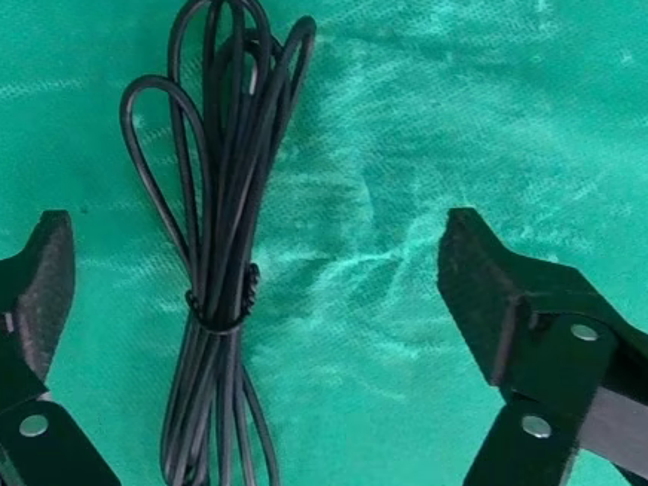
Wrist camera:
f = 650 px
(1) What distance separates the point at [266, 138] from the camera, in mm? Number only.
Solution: 151
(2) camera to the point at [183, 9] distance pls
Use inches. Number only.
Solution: 5.7
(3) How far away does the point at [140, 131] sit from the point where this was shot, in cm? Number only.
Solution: 15.4
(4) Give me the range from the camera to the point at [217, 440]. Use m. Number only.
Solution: 0.172
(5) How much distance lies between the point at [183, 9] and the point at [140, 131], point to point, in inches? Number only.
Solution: 1.2
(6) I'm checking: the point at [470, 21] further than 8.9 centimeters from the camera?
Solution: yes
